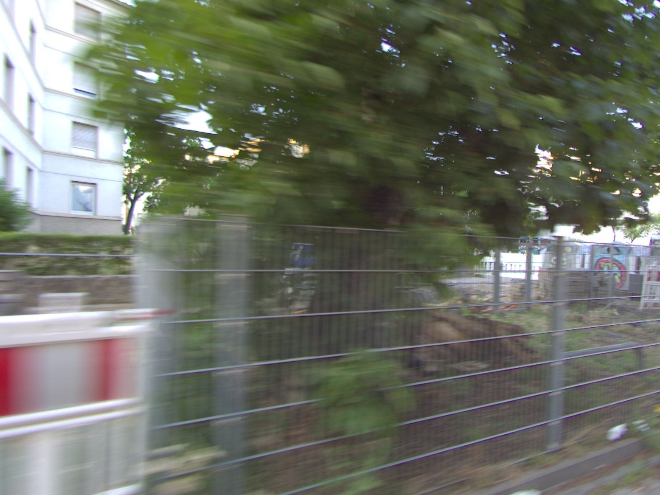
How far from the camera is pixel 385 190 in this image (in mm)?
2161

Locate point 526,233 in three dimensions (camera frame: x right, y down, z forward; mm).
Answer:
(1371, -95, 2823)

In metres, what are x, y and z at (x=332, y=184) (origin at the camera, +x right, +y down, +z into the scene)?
(0.01, -0.34, 2.32)

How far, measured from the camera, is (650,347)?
20.2 ft

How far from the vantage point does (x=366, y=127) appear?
7.17 ft

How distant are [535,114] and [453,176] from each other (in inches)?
21.5

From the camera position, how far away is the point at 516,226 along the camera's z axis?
2654 mm

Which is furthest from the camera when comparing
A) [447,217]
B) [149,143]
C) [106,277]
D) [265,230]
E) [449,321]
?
[106,277]

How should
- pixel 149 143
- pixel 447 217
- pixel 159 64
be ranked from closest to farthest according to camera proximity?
pixel 159 64 → pixel 447 217 → pixel 149 143

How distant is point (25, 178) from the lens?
19.9 meters

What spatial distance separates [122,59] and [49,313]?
6.83 m

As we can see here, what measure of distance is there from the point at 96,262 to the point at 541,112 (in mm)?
7773

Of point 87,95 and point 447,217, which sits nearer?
point 447,217

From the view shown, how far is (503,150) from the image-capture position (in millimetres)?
2425

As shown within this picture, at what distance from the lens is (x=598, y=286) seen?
32.3 feet

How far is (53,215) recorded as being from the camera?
73.9 feet

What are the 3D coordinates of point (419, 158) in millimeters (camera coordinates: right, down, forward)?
(513, -491, 2356)

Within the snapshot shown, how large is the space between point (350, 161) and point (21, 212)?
9289 mm

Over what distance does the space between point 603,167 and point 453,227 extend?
1471 millimetres

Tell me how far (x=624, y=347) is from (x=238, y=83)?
22.3 ft

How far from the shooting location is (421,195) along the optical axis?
2.43 metres

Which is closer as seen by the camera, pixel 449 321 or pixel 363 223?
pixel 363 223
